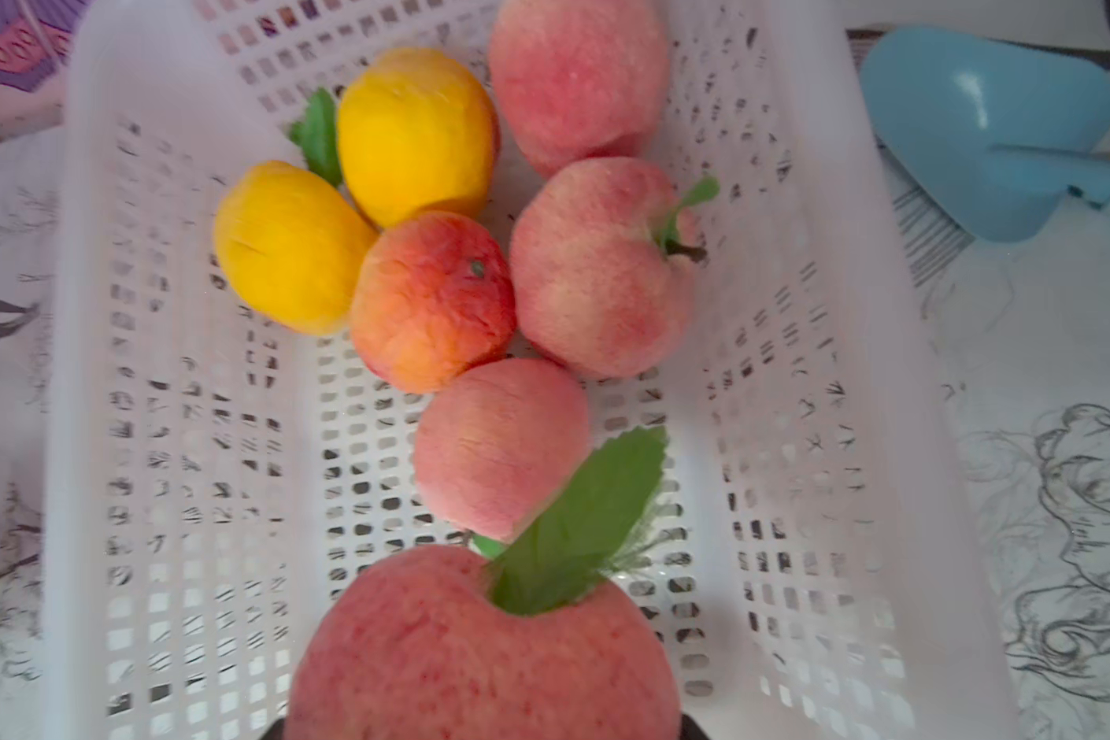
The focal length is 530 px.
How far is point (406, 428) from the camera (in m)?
0.265
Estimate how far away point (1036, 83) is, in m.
0.205
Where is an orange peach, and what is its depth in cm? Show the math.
Position in the image: (501, 438)
Endpoints: (437, 515), (561, 368)
Span in pixels = sqrt((561 - 437)^2 + (515 - 368)^2) = 192 px
Physical span ≈ 6.8 cm
Depth = focal length * physical span / span in pixels = 530 * 6.8 / 192 = 18.8 cm
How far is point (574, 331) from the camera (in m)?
0.190
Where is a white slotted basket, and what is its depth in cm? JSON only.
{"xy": [234, 483], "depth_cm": 23.9}
